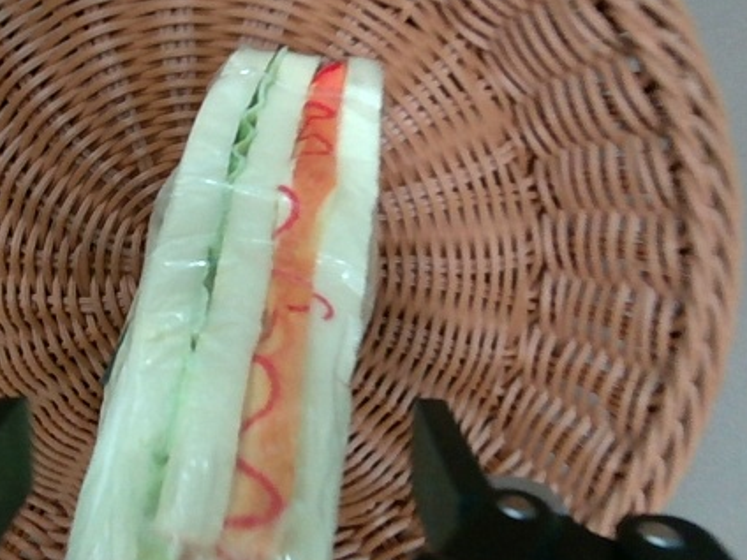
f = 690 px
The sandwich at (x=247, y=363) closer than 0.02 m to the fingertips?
No
